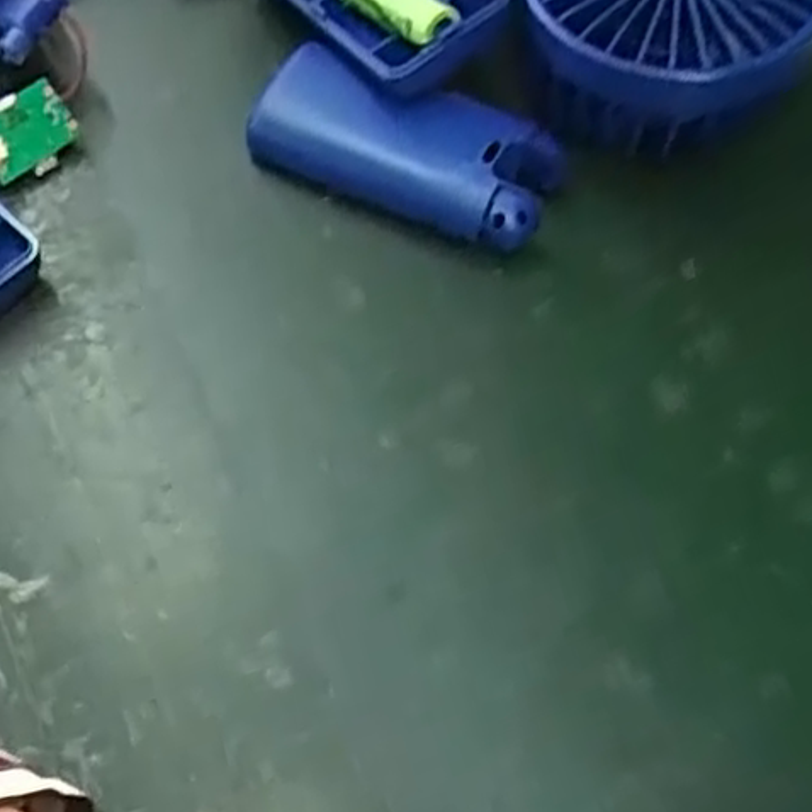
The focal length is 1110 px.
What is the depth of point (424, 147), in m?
0.328
